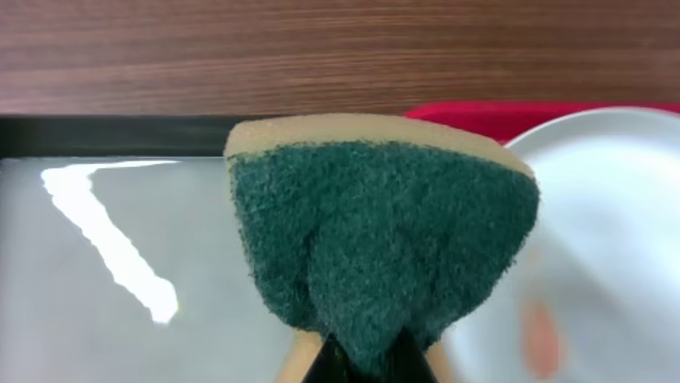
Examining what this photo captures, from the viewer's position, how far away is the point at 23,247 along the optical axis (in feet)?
0.741

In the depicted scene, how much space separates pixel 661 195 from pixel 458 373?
13.3 cm

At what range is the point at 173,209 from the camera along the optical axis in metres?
0.229

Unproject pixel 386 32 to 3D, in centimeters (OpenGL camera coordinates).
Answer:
(2.5, 8.5, -25.0)

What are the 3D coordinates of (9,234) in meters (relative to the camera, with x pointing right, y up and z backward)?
(-0.152, -0.020, -0.227)

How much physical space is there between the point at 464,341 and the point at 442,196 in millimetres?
155

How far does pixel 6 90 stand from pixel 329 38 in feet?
0.535

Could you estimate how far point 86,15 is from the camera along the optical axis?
0.251 meters

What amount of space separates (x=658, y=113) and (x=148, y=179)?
0.244 metres

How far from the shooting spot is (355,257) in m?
0.085

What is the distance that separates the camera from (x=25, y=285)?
223mm

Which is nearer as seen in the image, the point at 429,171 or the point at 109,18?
the point at 429,171

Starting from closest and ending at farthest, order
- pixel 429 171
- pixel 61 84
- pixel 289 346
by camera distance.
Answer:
pixel 429 171, pixel 289 346, pixel 61 84

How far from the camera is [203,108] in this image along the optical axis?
0.794 feet

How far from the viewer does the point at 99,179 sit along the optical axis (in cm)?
23.2

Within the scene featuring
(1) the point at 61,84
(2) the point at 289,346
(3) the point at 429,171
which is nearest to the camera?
(3) the point at 429,171

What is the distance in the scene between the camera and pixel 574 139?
0.218 m

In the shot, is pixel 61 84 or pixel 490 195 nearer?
pixel 490 195

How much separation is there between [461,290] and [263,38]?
0.649 feet

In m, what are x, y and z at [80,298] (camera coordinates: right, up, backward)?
(-0.118, -0.048, -0.222)

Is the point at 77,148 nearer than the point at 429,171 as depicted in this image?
No

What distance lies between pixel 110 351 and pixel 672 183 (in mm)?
277

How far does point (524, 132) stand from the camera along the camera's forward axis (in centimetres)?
23.3
